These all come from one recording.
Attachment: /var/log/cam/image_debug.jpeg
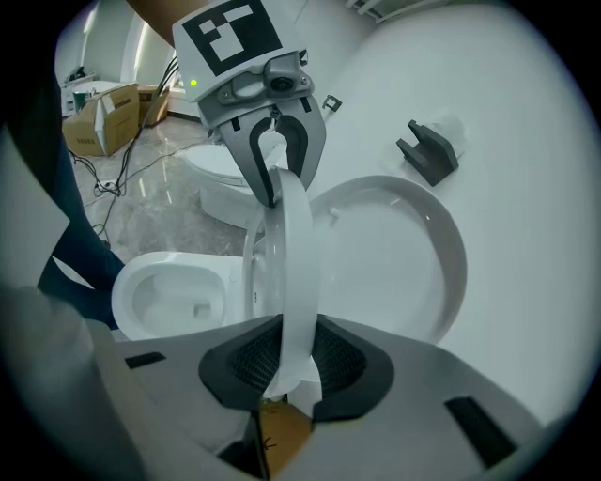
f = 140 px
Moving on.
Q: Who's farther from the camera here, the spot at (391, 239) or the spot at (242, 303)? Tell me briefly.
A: The spot at (242, 303), I'd say.
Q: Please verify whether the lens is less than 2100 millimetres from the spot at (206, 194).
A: yes
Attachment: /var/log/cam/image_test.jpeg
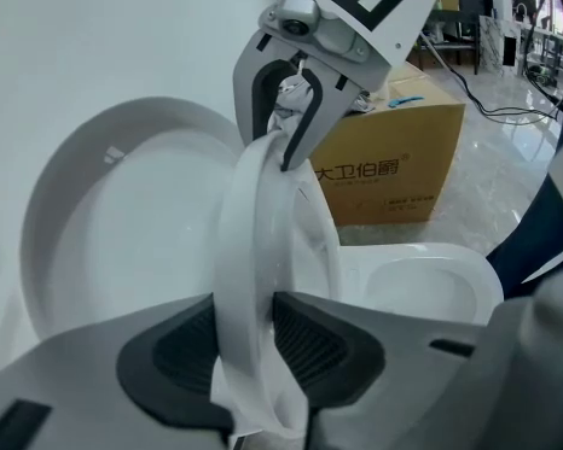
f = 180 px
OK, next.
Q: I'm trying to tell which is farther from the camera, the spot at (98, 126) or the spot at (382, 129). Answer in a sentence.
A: The farther one is the spot at (382, 129).
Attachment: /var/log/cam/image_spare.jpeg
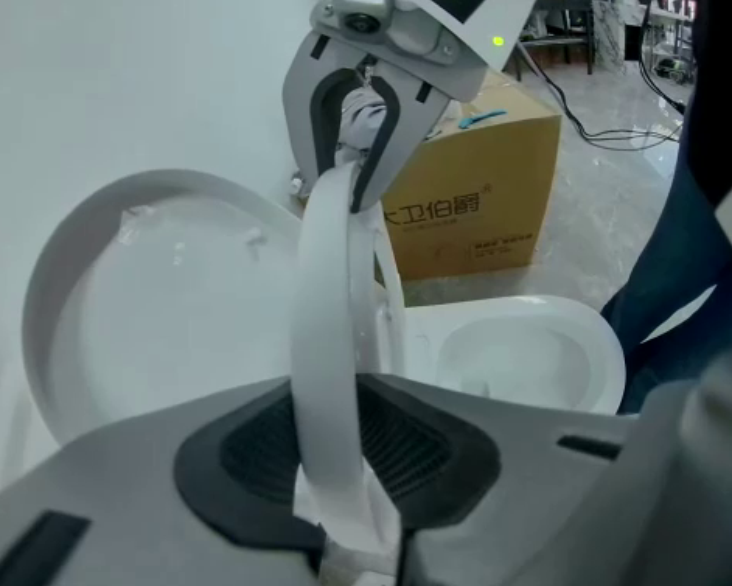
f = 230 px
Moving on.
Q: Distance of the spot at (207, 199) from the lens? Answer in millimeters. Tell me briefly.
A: Estimated at 223 millimetres.
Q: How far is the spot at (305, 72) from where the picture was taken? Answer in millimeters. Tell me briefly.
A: Depth: 101 millimetres.
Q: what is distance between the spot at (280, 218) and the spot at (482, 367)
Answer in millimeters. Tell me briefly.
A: 692 millimetres
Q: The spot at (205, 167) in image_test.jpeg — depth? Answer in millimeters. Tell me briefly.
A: Approximately 209 millimetres.
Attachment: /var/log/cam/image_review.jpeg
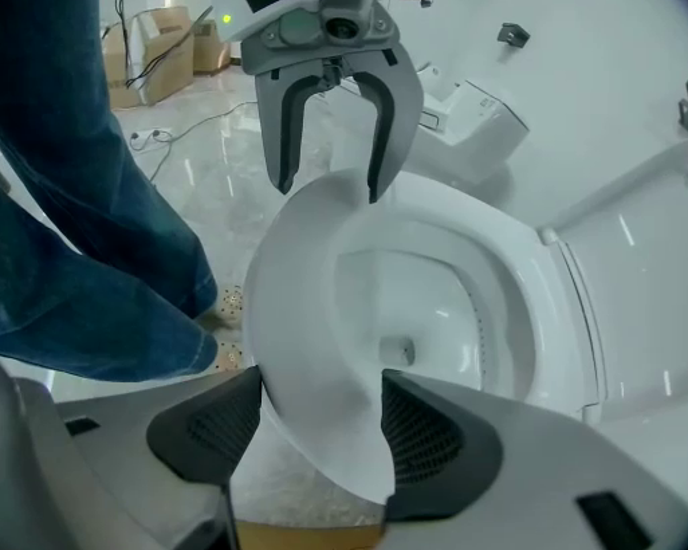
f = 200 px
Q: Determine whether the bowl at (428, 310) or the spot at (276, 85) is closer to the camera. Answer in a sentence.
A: The spot at (276, 85) is closer.
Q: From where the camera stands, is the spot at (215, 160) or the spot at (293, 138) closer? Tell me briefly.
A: Should be the spot at (293, 138).
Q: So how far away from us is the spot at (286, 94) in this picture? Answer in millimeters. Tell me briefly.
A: Close to 99 millimetres.
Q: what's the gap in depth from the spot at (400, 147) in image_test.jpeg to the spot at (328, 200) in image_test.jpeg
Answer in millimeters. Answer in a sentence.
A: I'd say 299 millimetres.
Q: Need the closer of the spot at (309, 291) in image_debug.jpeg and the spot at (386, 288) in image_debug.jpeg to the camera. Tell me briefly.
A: Closer: the spot at (309, 291) in image_debug.jpeg
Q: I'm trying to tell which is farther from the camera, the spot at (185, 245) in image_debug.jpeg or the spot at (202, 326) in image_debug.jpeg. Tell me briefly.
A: Farther: the spot at (185, 245) in image_debug.jpeg
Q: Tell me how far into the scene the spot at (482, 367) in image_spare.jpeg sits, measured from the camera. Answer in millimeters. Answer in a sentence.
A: It's about 683 millimetres away.
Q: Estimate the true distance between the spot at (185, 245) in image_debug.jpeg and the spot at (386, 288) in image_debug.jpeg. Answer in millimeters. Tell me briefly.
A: About 1069 millimetres.
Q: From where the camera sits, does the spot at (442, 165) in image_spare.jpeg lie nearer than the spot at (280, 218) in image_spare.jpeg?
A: no
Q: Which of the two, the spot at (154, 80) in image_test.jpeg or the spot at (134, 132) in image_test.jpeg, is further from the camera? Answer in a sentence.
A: The spot at (154, 80) in image_test.jpeg, it's more distant.
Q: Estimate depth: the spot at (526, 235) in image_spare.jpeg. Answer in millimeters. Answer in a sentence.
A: I'd say 784 millimetres.
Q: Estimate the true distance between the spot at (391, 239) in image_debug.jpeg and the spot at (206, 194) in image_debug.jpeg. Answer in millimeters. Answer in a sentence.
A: It's about 1109 millimetres.
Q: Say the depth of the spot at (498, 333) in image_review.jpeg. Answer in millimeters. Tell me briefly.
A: About 323 millimetres.
